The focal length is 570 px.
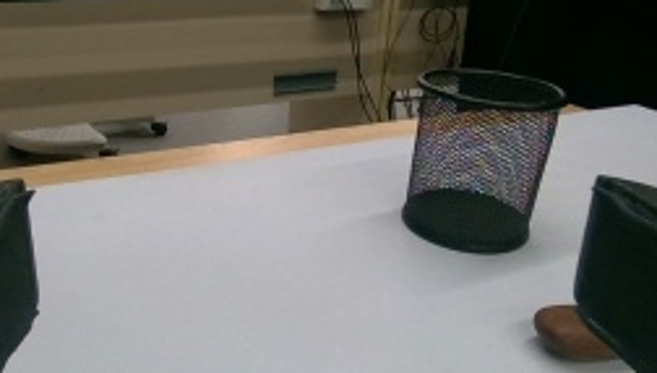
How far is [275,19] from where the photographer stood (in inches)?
60.48

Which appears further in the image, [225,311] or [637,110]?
[637,110]

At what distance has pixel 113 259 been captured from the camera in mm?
325

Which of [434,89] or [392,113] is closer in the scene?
[434,89]

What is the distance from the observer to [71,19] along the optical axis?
4.137ft

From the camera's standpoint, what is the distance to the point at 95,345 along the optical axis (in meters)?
0.26

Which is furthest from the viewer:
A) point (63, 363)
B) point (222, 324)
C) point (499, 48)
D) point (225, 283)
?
point (499, 48)

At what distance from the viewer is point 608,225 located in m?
0.09

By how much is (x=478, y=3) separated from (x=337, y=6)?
1.269ft

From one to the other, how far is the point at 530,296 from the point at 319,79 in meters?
1.41

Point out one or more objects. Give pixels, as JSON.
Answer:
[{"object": "mesh", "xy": [481, 157]}]

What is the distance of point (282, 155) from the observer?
49.9 centimetres

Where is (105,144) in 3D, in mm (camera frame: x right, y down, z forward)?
(-772, -144, 1874)

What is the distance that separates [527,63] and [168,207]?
1.15 metres

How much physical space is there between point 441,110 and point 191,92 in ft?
4.11

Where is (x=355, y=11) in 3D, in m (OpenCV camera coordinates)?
(0.075, -0.502, 1.634)

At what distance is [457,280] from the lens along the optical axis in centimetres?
34.2

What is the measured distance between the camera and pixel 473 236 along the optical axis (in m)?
0.37
